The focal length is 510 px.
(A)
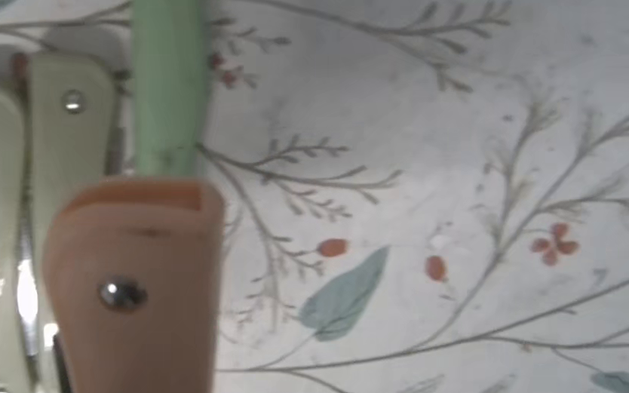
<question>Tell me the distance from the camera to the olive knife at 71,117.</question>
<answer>Roughly 0.12 metres.</answer>
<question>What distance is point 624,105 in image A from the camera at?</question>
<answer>Its depth is about 0.17 metres.</answer>
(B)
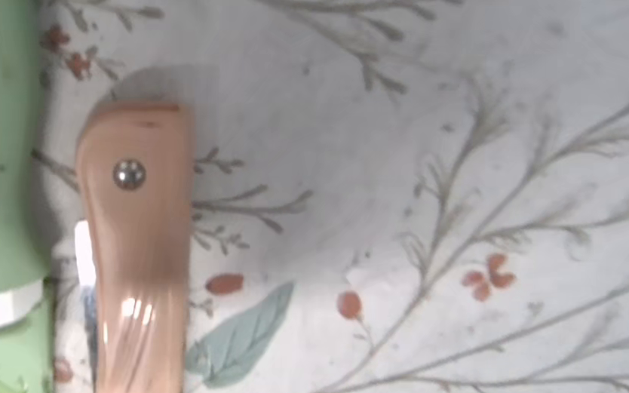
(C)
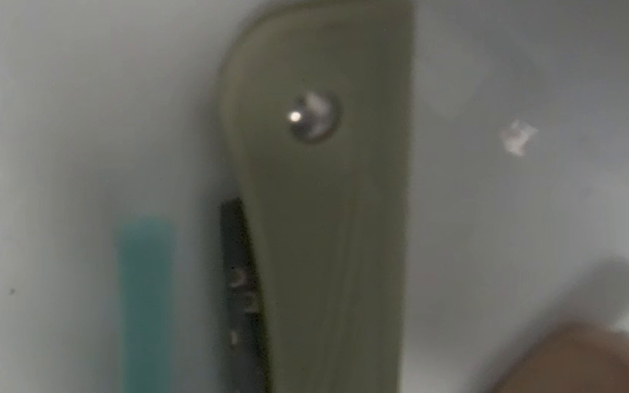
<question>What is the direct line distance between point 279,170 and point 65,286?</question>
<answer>Roughly 0.03 metres in a straight line.</answer>
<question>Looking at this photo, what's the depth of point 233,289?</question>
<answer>Depth: 0.07 metres.</answer>
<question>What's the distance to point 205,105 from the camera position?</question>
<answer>Roughly 0.06 metres.</answer>
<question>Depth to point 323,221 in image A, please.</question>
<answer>Point 323,221 in image A sits about 0.15 metres away.</answer>
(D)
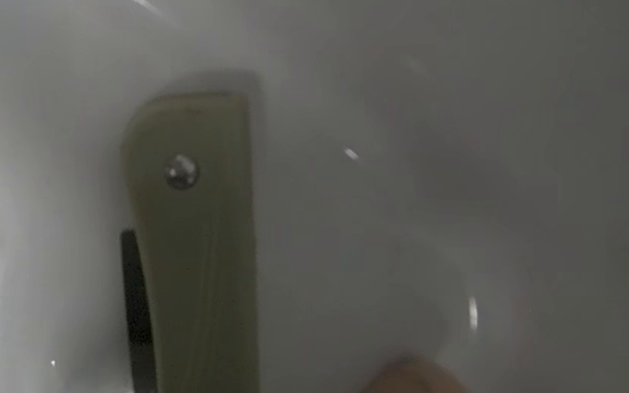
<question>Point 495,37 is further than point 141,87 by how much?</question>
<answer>It's 0.02 metres deeper.</answer>
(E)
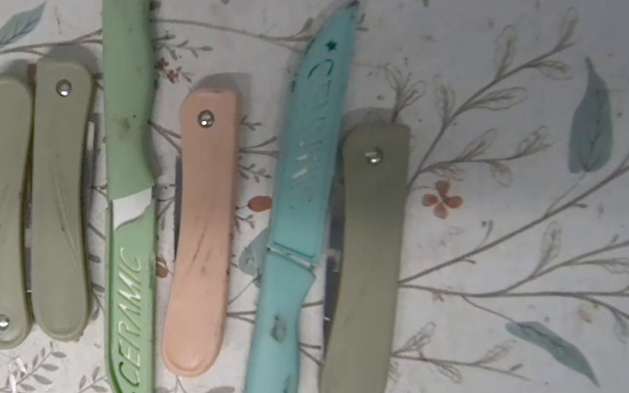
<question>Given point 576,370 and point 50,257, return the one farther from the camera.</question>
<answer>I think point 576,370.</answer>
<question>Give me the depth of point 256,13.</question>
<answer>Around 0.19 metres.</answer>
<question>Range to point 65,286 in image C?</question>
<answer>Looks like 0.06 metres.</answer>
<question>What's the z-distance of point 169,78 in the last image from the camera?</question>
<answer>0.19 metres or so.</answer>
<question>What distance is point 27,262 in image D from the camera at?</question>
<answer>0.08 metres from the camera.</answer>
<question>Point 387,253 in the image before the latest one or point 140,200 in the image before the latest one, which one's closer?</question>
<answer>I'd say point 140,200 in the image before the latest one.</answer>
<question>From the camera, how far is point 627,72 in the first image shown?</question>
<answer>0.16 metres or so.</answer>
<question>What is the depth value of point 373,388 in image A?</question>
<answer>I'd estimate 0.17 metres.</answer>
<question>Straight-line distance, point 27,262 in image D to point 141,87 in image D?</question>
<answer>The distance is about 0.03 metres.</answer>
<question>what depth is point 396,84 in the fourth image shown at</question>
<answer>Close to 0.09 metres.</answer>
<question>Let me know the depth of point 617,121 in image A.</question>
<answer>0.17 metres.</answer>
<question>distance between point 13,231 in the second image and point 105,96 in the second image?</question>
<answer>~0.03 metres</answer>
